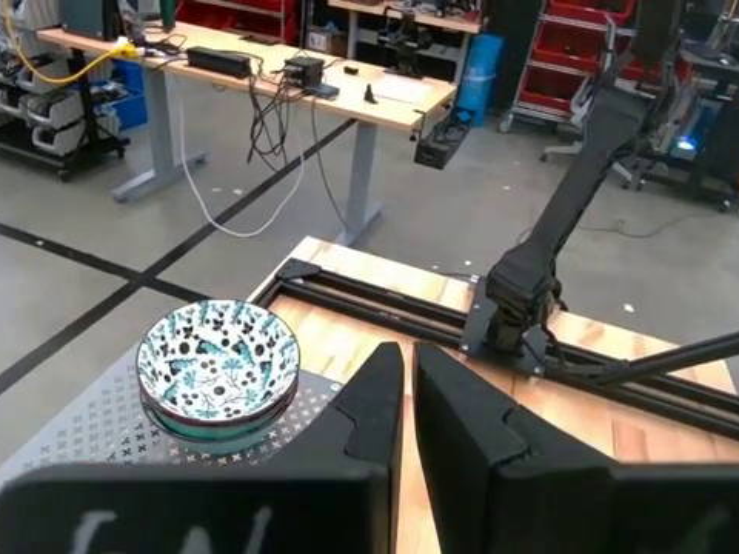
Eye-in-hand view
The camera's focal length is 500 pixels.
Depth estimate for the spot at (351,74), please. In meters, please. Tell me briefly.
Relative to the camera, the spot at (351,74) sits at a depth of 2.40 m.
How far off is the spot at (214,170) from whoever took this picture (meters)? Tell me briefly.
Looking through the camera, the spot at (214,170) is about 3.03 m away.
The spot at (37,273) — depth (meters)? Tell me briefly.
From the lens, the spot at (37,273) is about 2.06 m away.
